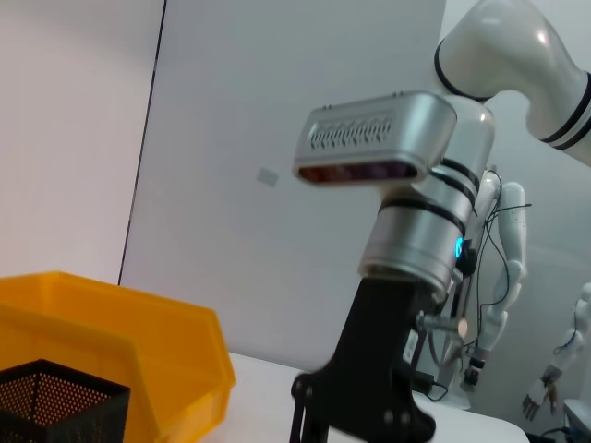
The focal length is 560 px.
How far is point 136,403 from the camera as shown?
401mm

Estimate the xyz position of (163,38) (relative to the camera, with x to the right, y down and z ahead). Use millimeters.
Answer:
(-186, -277, 843)

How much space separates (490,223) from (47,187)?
196.9 centimetres

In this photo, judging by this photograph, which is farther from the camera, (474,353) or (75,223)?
(474,353)

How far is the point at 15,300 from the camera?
1.724 feet

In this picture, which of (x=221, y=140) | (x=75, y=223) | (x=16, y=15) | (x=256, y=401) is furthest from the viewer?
(x=221, y=140)

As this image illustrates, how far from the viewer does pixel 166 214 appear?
0.842m

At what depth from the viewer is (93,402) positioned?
0.348 meters

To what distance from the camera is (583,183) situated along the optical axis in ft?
8.107

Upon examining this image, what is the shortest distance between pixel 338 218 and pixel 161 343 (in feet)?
1.133

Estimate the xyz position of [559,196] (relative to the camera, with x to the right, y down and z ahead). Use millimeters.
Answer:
(1187, -123, 2500)

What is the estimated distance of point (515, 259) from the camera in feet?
7.158

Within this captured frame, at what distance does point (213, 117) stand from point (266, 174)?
116mm

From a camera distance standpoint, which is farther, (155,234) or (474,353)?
(474,353)

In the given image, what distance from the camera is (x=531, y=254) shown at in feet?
8.351

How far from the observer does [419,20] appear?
2.545 ft

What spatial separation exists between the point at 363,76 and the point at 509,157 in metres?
1.930

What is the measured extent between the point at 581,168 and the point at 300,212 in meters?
2.085

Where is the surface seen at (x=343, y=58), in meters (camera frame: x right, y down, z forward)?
(0.077, -0.233, 0.794)

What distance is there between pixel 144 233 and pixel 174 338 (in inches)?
13.67

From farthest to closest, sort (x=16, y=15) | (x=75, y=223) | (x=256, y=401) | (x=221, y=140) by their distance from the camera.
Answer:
(x=221, y=140) → (x=75, y=223) → (x=256, y=401) → (x=16, y=15)

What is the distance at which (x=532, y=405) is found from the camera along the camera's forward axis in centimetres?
232.4

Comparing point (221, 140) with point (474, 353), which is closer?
point (221, 140)
